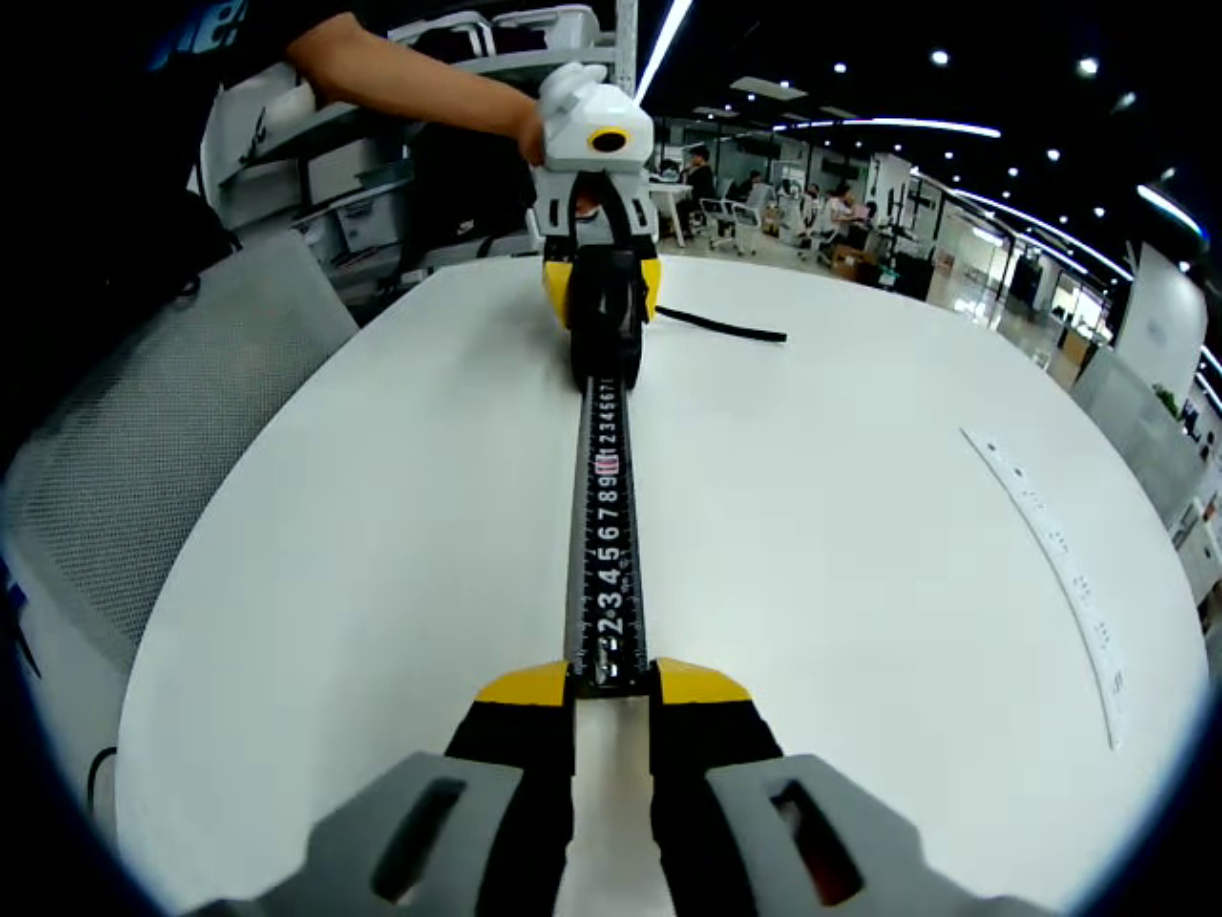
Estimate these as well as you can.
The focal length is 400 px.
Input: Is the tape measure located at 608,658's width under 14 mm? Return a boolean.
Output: False
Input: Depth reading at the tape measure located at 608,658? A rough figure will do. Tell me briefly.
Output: Roughly 115 mm.
